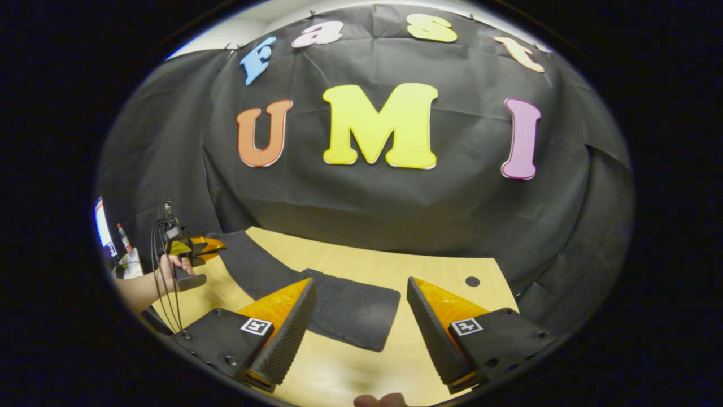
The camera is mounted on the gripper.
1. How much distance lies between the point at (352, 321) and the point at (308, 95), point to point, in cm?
77.7
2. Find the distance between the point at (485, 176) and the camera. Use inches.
17.7
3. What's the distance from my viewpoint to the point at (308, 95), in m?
0.489
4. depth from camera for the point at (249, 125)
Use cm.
55.2
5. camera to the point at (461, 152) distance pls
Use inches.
17.5
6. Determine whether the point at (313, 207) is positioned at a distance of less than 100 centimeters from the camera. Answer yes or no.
Yes
